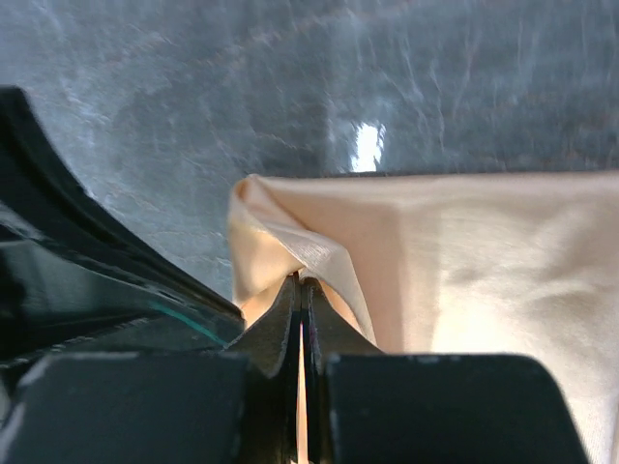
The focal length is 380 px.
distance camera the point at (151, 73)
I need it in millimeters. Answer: 204 millimeters or so.
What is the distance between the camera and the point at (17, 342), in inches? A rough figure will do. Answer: Roughly 5 inches.
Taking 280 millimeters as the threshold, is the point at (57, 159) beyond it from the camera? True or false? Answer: False.
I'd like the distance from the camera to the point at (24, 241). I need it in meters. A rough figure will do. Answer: I'd estimate 0.11 meters.
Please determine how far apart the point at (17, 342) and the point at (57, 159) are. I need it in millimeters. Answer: I'd say 62 millimeters.
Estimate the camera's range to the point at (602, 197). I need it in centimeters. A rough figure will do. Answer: Roughly 12 centimeters from the viewpoint.
